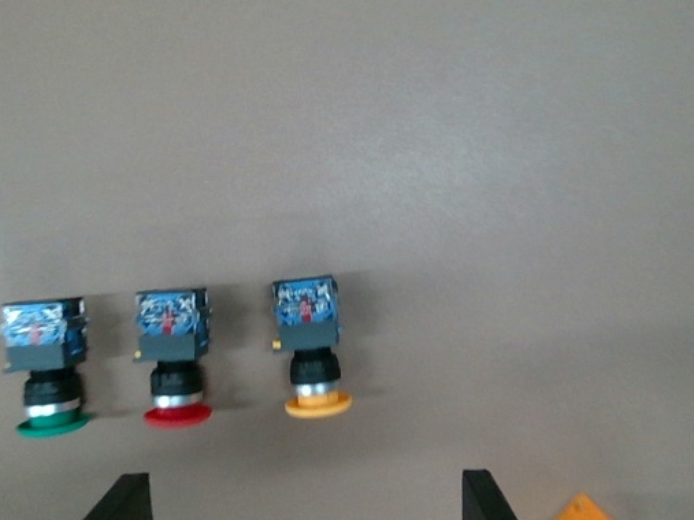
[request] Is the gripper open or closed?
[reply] It is open.
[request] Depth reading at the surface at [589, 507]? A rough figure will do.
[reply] 31 centimeters
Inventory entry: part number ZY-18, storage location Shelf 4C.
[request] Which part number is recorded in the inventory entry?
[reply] The recorded part number is ZY-18.
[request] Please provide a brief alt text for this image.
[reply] Three push-button switches on a plain grey surface
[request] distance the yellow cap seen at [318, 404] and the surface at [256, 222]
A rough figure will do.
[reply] 11 centimeters
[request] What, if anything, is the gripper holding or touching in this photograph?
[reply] The gripper does not appear to be holding or touching anything.
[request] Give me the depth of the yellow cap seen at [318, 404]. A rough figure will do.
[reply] 30 centimeters
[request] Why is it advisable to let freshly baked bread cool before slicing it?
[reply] Cooling allows the crumb to set, so that the bread slices cleanly without becoming gummy.
